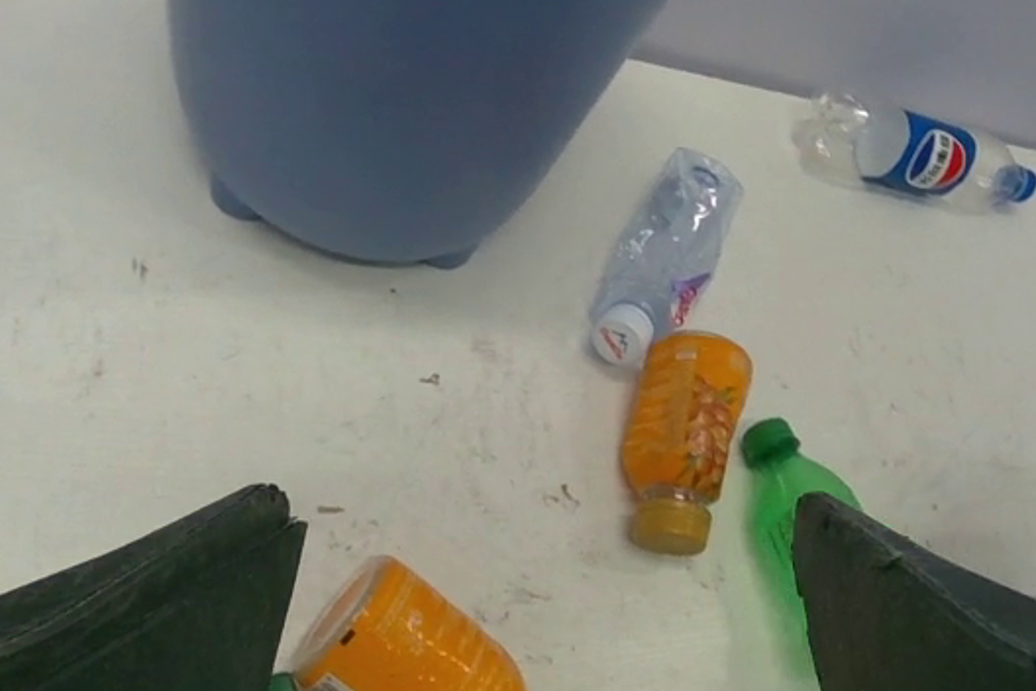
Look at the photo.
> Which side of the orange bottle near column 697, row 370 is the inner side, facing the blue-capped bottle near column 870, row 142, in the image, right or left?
right
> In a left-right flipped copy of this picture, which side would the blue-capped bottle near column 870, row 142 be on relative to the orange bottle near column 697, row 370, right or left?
left
